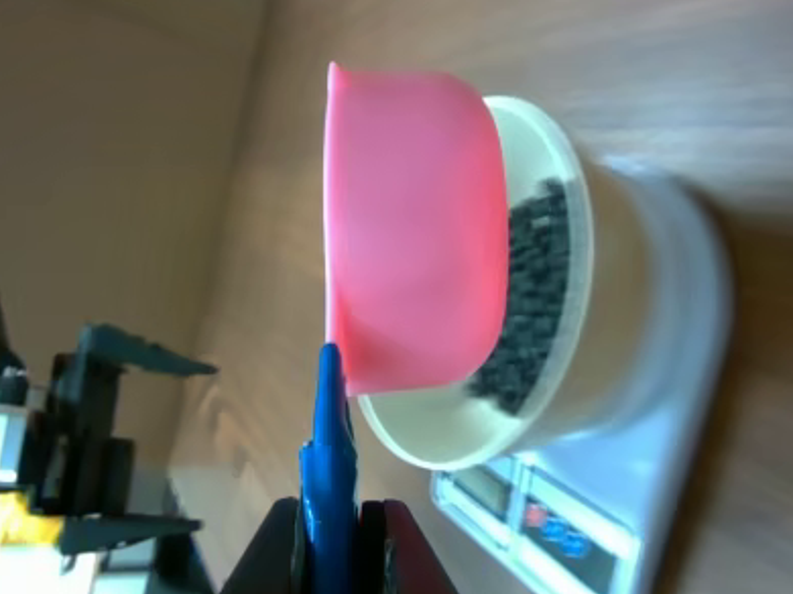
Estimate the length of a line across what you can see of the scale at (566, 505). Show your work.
Actual size ≈ 19.8 cm
Edges: (523, 581), (715, 231)
Size in pixels = √((715 - 523)² + (581 - 231)²) = 399 px
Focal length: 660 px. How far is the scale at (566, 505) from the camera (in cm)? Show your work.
Distance = focal length · actual size / size in pixels = 660 · 19.8 / 399 = 32.8 cm
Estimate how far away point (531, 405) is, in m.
0.239
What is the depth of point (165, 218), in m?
1.005
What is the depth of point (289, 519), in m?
0.084
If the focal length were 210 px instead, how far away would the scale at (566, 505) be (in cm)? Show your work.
Distance = focal length · actual size / size in pixels = 210 · 19.8 / 399 = 10.4 cm
